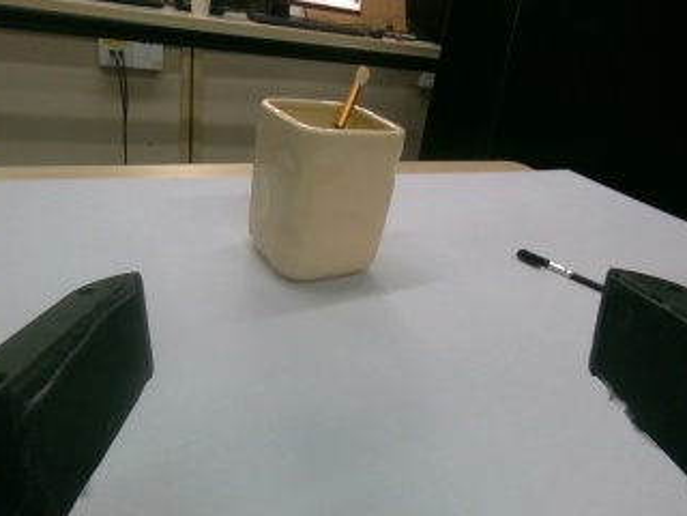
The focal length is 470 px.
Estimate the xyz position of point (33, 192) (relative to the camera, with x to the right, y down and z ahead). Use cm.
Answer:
(-25.9, -5.5, 37.4)

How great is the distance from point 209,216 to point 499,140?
1.397 metres

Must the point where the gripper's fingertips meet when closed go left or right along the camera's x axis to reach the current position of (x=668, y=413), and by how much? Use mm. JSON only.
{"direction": "right", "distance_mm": 43}

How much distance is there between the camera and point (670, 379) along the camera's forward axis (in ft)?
0.231

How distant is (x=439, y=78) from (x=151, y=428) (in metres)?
1.446

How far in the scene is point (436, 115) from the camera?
1510 millimetres

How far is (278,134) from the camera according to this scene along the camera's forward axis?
0.954ft

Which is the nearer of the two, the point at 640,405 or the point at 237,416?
the point at 640,405

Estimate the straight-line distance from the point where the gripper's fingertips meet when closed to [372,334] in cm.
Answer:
18.2

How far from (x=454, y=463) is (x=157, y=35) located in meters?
1.062

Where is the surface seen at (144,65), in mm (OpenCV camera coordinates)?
(-569, -550, 1297)

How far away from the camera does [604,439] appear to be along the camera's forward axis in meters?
0.248

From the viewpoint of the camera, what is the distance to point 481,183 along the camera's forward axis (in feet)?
1.980

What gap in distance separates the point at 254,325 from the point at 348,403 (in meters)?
0.077

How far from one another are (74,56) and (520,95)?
4.318ft

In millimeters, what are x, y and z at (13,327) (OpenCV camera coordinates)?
(-176, 37, 239)

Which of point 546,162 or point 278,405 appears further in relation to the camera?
point 546,162

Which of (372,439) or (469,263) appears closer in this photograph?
(372,439)

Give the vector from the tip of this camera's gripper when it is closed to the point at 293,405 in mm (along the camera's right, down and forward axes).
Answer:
(-31, 66, 116)

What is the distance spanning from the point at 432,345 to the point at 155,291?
17.7 centimetres

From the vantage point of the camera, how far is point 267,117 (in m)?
0.302

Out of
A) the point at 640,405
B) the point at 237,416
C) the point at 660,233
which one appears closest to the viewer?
the point at 640,405

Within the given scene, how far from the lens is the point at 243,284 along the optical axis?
31.3 centimetres

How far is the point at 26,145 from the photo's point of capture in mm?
1241

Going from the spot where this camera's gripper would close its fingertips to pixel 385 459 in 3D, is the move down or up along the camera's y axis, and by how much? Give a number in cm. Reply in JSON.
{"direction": "down", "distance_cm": 8.5}

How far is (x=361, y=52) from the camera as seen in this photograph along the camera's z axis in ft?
4.121

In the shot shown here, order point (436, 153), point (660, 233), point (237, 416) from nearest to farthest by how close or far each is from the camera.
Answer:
point (237, 416) < point (660, 233) < point (436, 153)
